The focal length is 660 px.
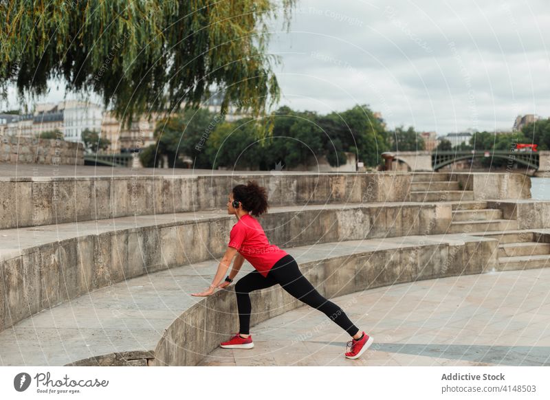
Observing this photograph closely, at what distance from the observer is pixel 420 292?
10.2 meters

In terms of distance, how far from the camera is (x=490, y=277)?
11.5 m

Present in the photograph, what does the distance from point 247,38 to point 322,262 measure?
9.39 m

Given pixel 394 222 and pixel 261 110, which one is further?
pixel 261 110

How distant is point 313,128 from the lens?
61594 millimetres

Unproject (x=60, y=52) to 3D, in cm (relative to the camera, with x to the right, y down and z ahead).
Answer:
(-487, -335, 1497)

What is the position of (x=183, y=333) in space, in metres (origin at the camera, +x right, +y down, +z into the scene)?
(-0.80, 1.17, 5.74)

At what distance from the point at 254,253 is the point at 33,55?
9684 millimetres

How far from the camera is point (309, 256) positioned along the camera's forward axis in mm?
9961

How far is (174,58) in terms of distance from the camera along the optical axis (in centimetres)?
1714

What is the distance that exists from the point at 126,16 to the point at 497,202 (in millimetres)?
8939

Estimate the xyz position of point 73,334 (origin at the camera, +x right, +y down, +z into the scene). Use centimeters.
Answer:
(-153, 102, 498)

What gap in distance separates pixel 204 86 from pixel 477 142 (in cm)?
5773

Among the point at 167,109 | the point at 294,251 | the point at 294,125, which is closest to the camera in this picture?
the point at 294,251

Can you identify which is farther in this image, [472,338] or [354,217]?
[354,217]

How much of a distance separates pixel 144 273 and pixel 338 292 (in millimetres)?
3329

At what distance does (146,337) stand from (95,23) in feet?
34.7

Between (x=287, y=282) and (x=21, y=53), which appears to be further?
(x=21, y=53)

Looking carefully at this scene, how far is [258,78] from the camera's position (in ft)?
59.6

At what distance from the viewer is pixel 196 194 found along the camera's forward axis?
36.5ft

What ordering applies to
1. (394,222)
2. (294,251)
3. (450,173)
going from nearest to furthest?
(294,251)
(394,222)
(450,173)

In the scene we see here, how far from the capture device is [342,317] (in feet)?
20.1

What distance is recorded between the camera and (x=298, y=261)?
9.29 metres
